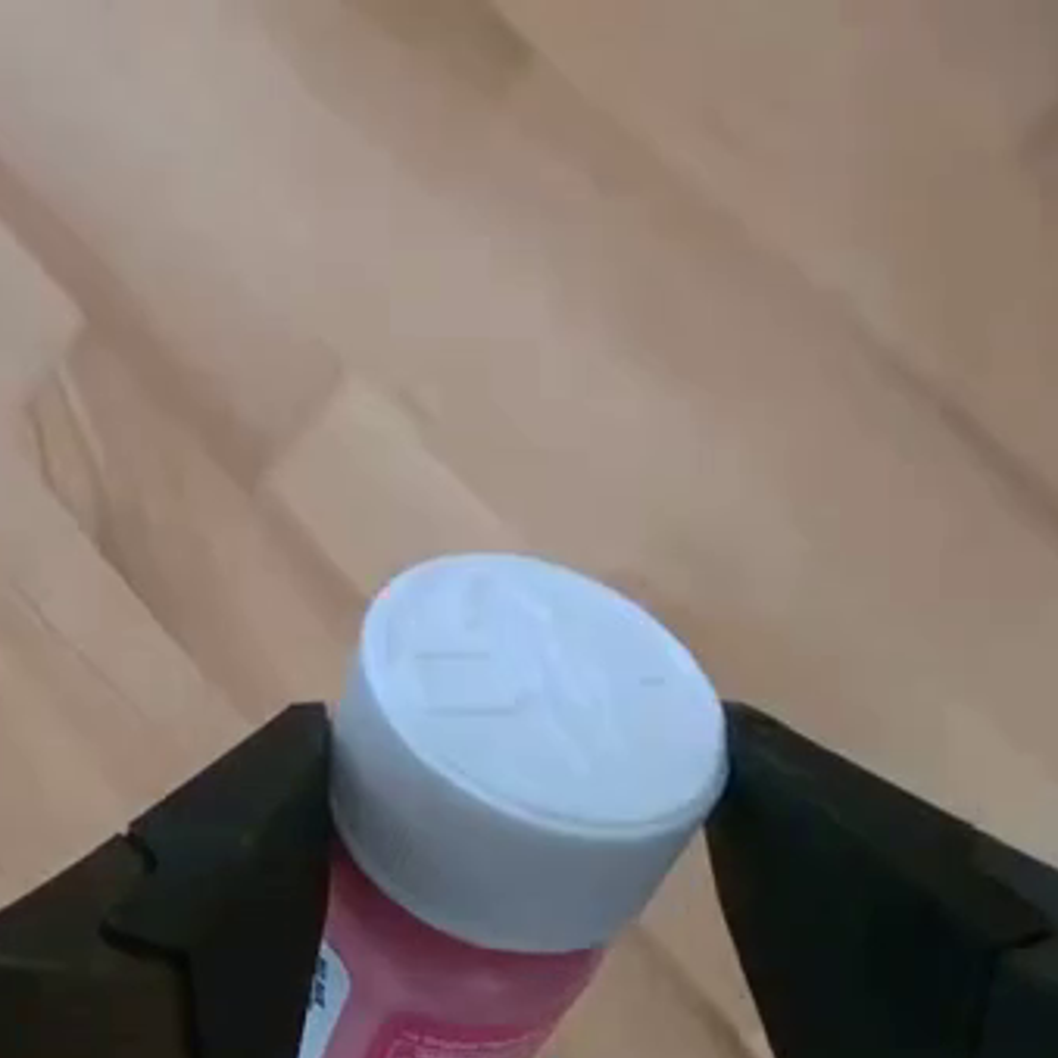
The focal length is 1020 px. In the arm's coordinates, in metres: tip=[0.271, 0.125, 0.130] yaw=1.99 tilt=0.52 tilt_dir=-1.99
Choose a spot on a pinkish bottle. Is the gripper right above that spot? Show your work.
Pinkish bottle: pixel (519, 784)
Where the gripper would land: (528, 740)
Error right in the image ≈ 0.005 m
Error up in the image ≈ 0.000 m
Image right, in the arm's axes = (cos(yaw), sin(yaw)) = (cos(1.99), sin(1.99)) = (-0.407, 0.913)
Image up, in the arm's axes = (-sin(yaw), cos(yaw)) = (-0.913, -0.407)
Move = error right * image right + error up * image up = 0.005 * (-0.407, 0.913) + 0.000 * (-0.913, -0.407) = (-0.002, 0.005) m
Goal = tip + move = (0.271, 0.125) + (-0.002, 0.005) = (0.269, 0.130) m
Distance to move = sqrt((-0.002)^2 + 0.005^2) = 0.005 m
Lined up (within 0.02 m)? 0.005 < 0.02, so yes
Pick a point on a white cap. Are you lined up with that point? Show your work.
White cap: pixel (535, 719)
Where the gripper would land: (528, 740)
Error right in the image ≈ 0.005 m
Error up in the image ≈ 0.004 m
Image right, in the arm's axes = (cos(yaw), sin(yaw)) = (cos(1.99), sin(1.99)) = (-0.407, 0.913)
Image up, in the arm's axes = (-sin(yaw), cos(yaw)) = (-0.913, -0.407)
Move = error right * image right + error up * image up = 0.005 * (-0.407, 0.913) + 0.004 * (-0.913, -0.407) = (-0.006, 0.003) m
Goal = tip + move = (0.271, 0.125) + (-0.006, 0.003) = (0.265, 0.128) m
Distance to move = sqrt((-0.006)^2 + 0.003^2) = 0.007 m
Lined up (within 0.02 m)? 0.007 < 0.02, so yes
